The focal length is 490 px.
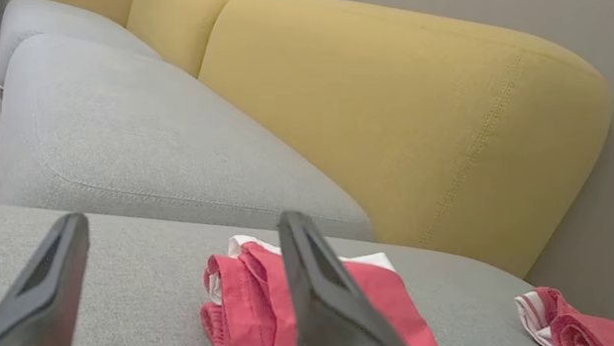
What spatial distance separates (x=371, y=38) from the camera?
1.015m

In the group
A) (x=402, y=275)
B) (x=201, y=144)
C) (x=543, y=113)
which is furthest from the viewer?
(x=543, y=113)

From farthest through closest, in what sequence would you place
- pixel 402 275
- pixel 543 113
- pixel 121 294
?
pixel 543 113
pixel 402 275
pixel 121 294

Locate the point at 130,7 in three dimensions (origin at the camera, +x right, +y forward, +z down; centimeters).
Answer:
(-95.6, 254.9, -91.9)

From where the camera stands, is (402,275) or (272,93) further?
(272,93)

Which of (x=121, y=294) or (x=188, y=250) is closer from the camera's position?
(x=121, y=294)

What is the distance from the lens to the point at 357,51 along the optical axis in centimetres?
102.6

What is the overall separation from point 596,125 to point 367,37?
0.408 m

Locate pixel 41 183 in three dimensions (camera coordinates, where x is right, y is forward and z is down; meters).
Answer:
(-0.319, 0.535, 0.012)

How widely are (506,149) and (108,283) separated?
67.2 cm

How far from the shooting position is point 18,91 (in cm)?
89.0

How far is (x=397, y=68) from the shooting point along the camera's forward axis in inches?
36.76

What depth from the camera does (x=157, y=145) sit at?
0.680 meters

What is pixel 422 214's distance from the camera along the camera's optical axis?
2.773ft

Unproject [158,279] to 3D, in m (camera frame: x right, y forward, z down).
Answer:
(-0.102, 0.326, 0.075)

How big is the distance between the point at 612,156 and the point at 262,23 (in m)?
0.841

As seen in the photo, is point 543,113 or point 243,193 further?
point 543,113

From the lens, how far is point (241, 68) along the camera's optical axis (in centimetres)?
141.7

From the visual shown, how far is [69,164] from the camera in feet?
1.844

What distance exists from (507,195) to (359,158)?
0.795 feet

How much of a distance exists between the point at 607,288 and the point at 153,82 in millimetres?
927

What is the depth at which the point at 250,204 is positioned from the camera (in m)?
0.673

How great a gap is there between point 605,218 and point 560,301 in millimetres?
521
